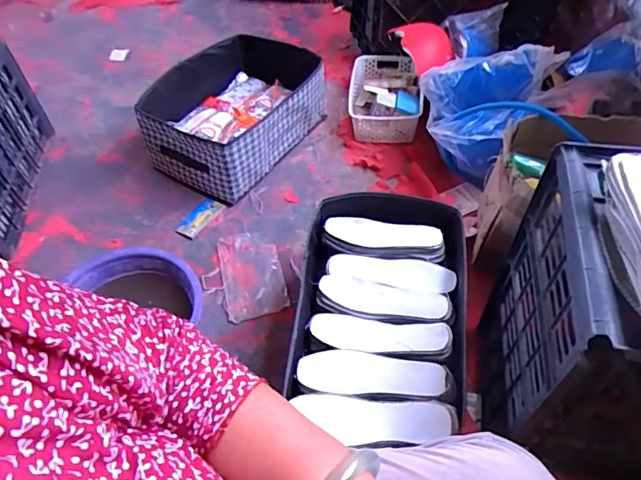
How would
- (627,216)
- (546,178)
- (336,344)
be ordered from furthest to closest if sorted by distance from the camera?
(336,344) → (546,178) → (627,216)

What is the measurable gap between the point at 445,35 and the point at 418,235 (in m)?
0.677

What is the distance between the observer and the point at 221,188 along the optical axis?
118.9 centimetres

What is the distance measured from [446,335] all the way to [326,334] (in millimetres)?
192

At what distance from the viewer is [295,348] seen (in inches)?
30.70

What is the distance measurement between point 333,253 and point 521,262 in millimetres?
344

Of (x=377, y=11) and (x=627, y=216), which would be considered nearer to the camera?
(x=627, y=216)

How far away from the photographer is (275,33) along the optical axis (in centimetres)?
175.2

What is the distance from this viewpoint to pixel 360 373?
0.738 meters

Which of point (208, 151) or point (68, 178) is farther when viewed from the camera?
point (68, 178)

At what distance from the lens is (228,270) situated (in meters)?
1.073

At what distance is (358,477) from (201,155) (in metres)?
0.954

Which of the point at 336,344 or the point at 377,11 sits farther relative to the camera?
the point at 377,11

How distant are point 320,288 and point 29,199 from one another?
2.877 ft

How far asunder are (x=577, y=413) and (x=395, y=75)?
3.490ft

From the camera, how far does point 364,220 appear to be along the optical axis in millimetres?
970

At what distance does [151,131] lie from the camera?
3.946 ft

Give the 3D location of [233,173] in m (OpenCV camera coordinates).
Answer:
(-0.204, -0.157, 1.144)

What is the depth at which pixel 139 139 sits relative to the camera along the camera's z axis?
1399 mm

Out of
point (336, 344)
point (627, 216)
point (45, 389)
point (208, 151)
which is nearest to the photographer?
point (45, 389)

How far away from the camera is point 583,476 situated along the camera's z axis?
745 millimetres

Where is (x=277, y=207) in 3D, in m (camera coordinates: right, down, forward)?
(-0.107, -0.081, 1.214)

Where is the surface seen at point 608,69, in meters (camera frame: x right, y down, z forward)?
(0.682, -0.404, 1.150)
